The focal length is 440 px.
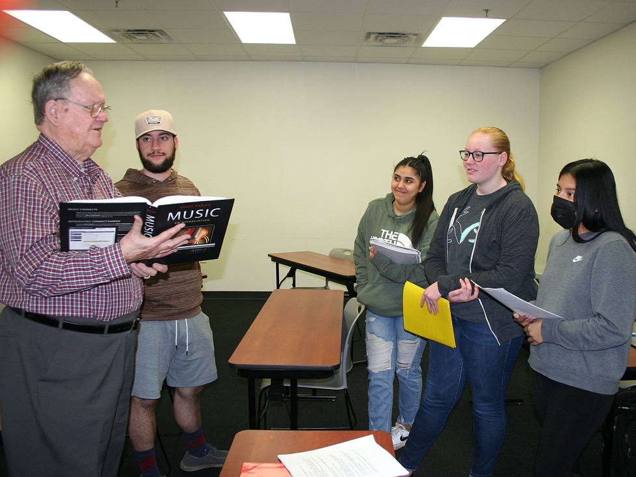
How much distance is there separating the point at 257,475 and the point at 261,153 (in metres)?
5.44

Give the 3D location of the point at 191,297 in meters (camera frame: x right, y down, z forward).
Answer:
(-0.64, 0.30, 2.24)

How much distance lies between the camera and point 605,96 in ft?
15.7

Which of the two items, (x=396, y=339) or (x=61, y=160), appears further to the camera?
(x=396, y=339)

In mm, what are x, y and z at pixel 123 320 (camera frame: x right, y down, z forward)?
(-670, 283, 1530)

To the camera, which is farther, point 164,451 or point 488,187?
point 164,451

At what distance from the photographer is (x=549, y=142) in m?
5.93

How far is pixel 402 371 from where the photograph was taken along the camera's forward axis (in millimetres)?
2457

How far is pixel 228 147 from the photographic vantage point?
6.15 m

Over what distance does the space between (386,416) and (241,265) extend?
4274mm

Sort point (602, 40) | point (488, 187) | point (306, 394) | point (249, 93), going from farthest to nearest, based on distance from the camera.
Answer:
point (249, 93) > point (602, 40) > point (306, 394) > point (488, 187)

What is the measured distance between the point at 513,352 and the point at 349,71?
16.5 ft

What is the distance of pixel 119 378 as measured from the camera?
1.54 m

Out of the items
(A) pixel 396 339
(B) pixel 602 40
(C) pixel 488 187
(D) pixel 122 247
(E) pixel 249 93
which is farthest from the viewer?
(E) pixel 249 93

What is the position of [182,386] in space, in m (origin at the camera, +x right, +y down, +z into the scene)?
(-0.71, 0.77, 2.31)

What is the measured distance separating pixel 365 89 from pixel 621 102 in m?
2.98

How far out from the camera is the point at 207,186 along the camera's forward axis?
6.24 m

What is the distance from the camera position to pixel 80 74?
1459 millimetres

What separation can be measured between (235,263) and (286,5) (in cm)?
344

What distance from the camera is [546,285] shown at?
1707mm

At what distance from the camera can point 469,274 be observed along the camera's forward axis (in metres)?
1.87

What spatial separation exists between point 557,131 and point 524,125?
52 centimetres

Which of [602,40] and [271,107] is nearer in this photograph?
[602,40]
